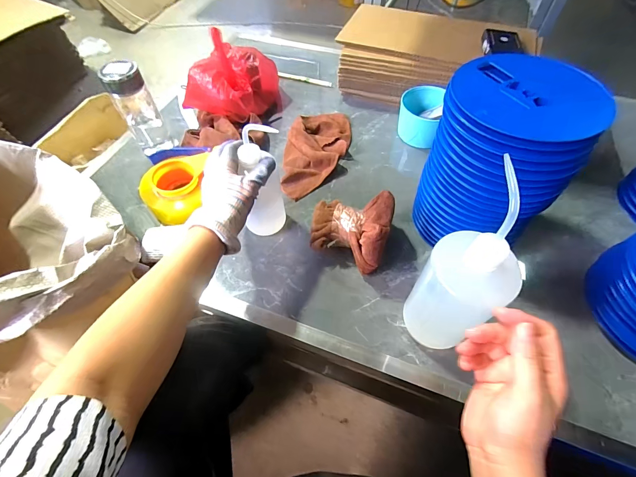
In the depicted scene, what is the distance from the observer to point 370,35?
27.56 inches

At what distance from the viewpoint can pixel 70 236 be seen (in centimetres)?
51.1

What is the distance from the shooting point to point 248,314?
47.6cm

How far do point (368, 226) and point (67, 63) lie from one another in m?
1.800

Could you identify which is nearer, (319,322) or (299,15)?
(319,322)

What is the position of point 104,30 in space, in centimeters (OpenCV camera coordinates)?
(-128.8, -125.0, 192.4)

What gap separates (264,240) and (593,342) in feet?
1.681

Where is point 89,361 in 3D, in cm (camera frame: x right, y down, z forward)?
(-18.2, 9.8, 25.5)

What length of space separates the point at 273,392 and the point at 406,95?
0.771 metres

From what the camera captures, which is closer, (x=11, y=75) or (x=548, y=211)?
(x=548, y=211)

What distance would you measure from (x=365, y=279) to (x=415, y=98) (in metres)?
0.404

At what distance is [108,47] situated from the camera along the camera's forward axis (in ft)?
5.902

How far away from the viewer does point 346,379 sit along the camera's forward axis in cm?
73.2

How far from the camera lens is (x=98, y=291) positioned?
441mm

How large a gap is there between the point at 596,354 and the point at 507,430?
31.1cm

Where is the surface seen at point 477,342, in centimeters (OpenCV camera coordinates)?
(14.4, 9.4, 28.8)

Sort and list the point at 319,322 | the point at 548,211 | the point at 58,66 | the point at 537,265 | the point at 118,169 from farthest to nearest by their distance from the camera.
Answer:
1. the point at 58,66
2. the point at 118,169
3. the point at 548,211
4. the point at 537,265
5. the point at 319,322

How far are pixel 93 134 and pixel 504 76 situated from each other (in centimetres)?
94.3

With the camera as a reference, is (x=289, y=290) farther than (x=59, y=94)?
No

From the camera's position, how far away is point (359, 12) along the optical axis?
0.760 m

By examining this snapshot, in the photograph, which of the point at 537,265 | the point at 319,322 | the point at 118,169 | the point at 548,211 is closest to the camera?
the point at 319,322

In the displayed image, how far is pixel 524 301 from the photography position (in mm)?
486

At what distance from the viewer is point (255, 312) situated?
0.475 metres
